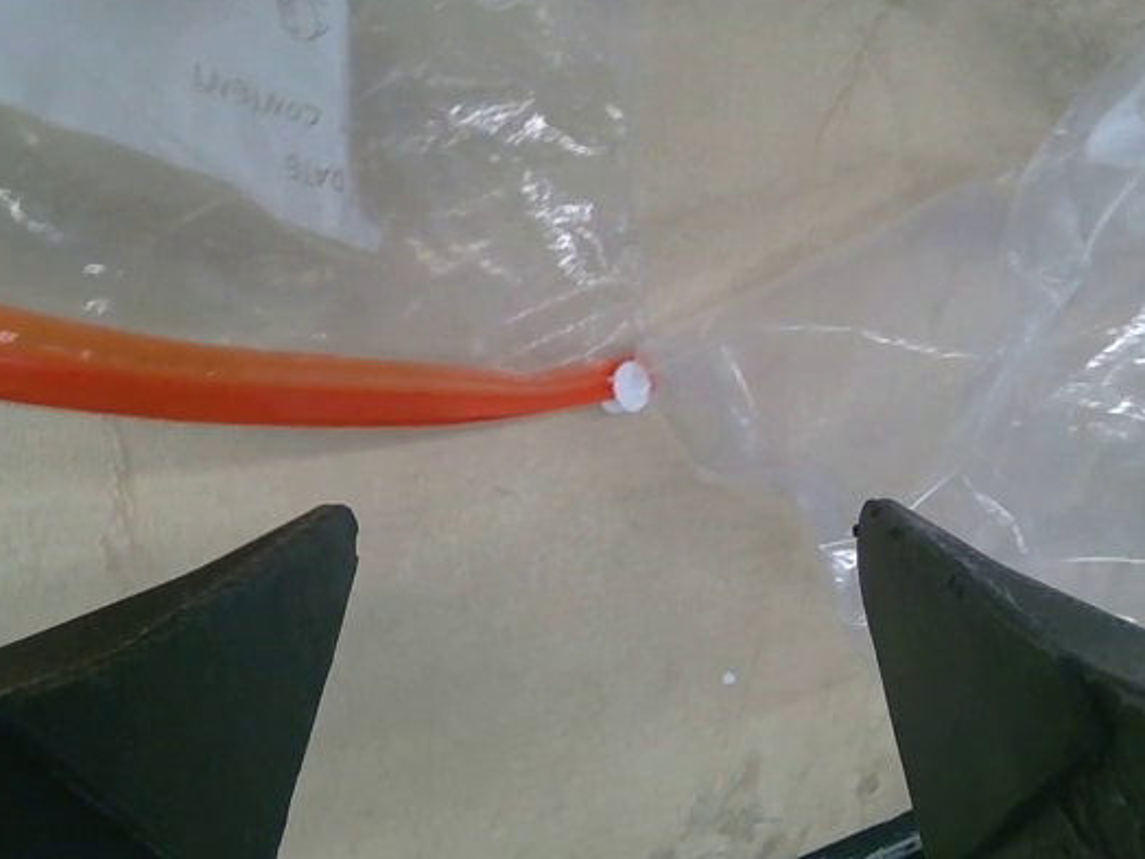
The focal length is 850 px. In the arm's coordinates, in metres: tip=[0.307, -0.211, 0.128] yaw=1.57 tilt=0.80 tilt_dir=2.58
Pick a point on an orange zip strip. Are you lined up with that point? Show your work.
Orange zip strip: at (1, 352)
Going straight down, the gripper lands at: (436, 407)
Gap right in the image ~ -0.083 m
Gap up in the image ~ 0.034 m
Image right, in the arm's axes = (cos(yaw), sin(yaw)) = (cos(1.57), sin(1.57)) = (0.001, 1.000)
Image up, in the arm's axes = (-sin(yaw), cos(yaw)) = (-1.000, 0.001)
Move = gap right * image right + gap up * image up = -0.083 * (0.001, 1.000) + 0.034 * (-1.000, 0.001) = (-0.034, -0.083) m
Goal = tip + move = (0.307, -0.211) + (-0.034, -0.083) = (0.273, -0.294) m
Distance to move = sqrt((-0.034)**2 + (-0.083)**2) = 0.090 m
Lined up (within 0.02 m)? 0.090 >= 0.02, so no
